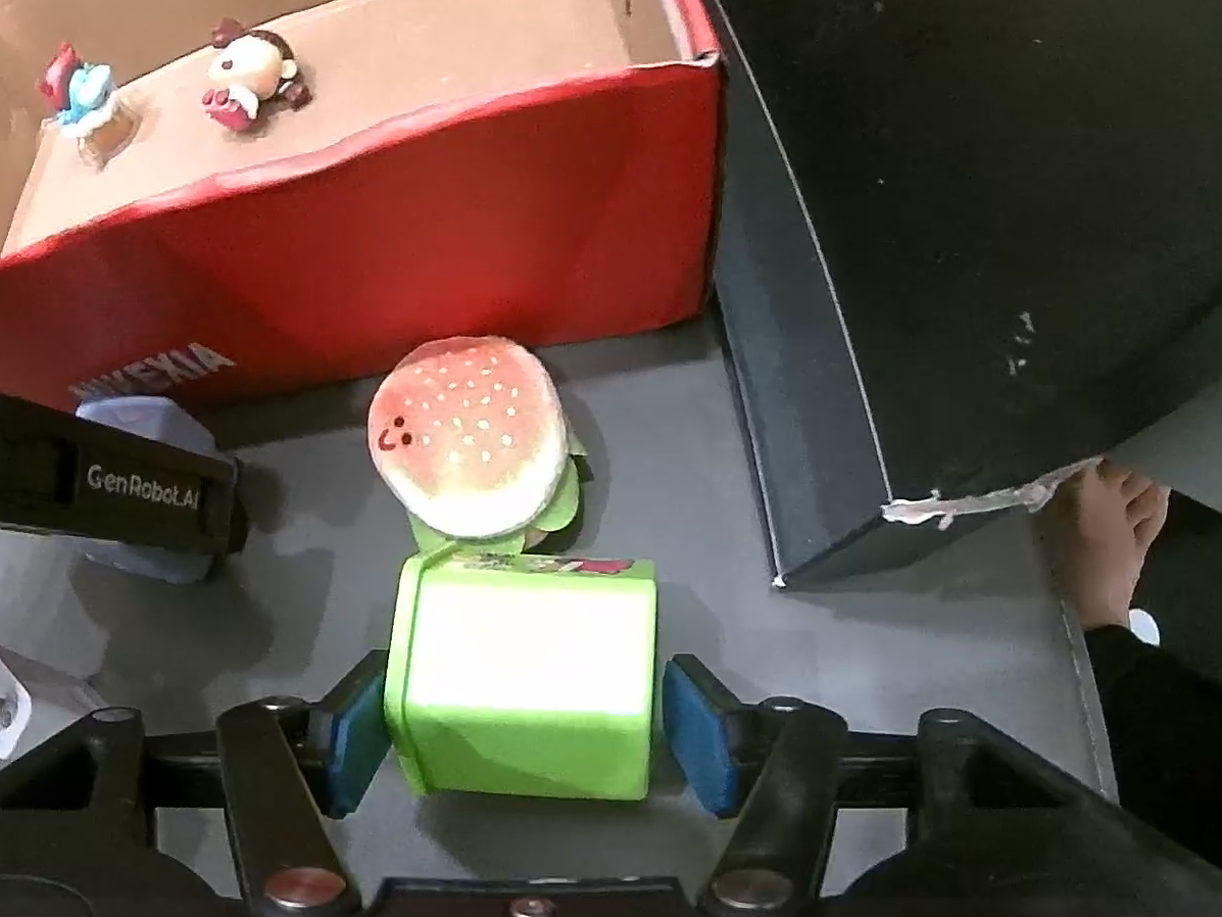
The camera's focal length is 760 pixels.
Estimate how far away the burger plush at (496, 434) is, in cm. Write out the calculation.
Real span: about 4.4 cm
Endpoints: (392, 492), (559, 399)
Span in pixels = sqrt((559 - 392)^2 + (492 - 399)^2) = 191 px
Distance = focal length * real span / span in pixels = 760 * 4.4 / 191 = 17.5 cm
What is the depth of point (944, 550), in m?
0.185
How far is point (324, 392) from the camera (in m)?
0.223
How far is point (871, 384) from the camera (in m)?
0.182
